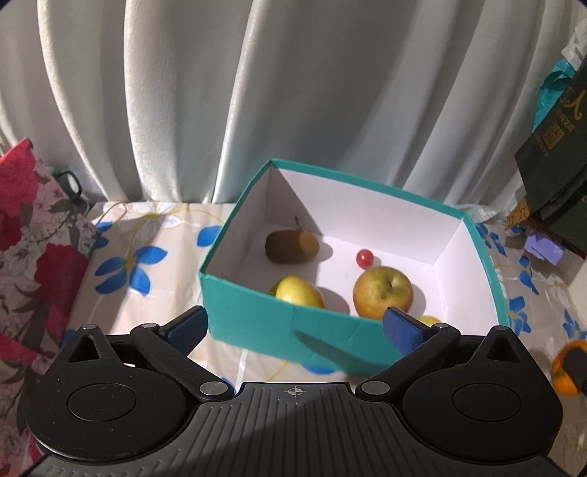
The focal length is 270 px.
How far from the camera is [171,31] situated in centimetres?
22.6

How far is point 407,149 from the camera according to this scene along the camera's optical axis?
1.408ft

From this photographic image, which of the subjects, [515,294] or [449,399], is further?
[515,294]

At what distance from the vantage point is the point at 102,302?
0.271 meters

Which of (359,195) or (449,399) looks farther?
(359,195)

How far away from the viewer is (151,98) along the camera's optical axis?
0.914 ft

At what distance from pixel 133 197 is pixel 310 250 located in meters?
0.320

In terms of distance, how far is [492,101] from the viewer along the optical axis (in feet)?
1.125

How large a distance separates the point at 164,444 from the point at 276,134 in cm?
38.3

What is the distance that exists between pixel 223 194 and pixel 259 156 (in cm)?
8.6

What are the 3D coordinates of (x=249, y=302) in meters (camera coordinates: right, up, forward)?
(-0.033, -0.045, 0.201)

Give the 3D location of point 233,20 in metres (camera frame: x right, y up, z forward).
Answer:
(-0.073, 0.267, 0.246)

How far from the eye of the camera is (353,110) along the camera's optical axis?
375mm

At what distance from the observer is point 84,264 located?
0.292m

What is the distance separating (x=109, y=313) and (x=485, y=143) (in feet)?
2.182

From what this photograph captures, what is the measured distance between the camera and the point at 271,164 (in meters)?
0.347

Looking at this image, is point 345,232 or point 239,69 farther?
point 345,232

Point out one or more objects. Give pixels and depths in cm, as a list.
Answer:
- box (293, 330): 21.5 cm
